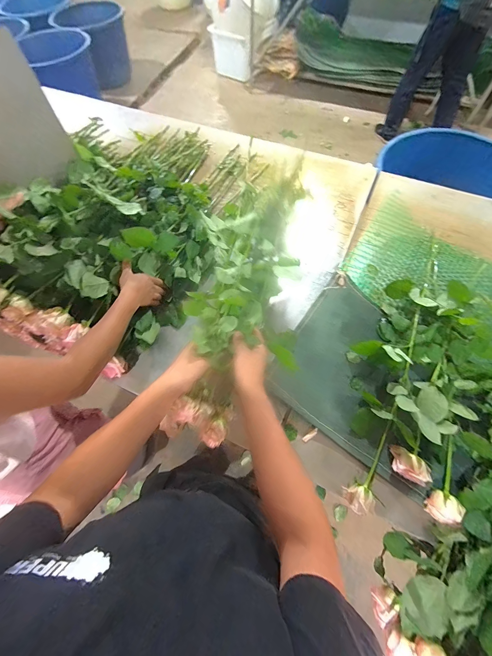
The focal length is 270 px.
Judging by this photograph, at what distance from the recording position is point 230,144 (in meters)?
0.972

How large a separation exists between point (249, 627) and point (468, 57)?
2848 mm

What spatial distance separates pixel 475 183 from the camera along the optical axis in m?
1.261

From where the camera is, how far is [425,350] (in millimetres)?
600

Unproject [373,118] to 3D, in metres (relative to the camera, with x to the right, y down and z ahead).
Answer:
(1.049, -1.726, 2.211)

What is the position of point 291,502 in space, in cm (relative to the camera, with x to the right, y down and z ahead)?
(6.0, 23.0, 35.3)

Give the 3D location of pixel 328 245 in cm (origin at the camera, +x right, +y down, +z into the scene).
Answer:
(25.0, -24.8, 80.8)

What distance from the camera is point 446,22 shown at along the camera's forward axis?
5.151 ft

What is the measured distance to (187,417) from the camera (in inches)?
18.73

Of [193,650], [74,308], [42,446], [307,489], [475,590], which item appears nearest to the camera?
[193,650]

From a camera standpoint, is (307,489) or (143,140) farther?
(143,140)

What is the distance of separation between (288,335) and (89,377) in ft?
1.270

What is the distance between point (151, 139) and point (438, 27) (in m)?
1.985

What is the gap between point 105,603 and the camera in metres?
0.203

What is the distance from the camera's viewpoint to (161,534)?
0.300 meters

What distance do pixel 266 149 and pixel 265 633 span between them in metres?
1.166

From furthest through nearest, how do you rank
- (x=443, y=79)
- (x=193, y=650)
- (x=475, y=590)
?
(x=443, y=79) > (x=475, y=590) > (x=193, y=650)

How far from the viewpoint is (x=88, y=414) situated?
68.3 cm

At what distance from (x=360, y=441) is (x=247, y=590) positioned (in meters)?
0.383

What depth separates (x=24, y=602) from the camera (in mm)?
194

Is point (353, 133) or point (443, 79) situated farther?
point (353, 133)

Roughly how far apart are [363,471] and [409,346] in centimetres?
28.9

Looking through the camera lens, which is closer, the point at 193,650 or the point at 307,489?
the point at 193,650
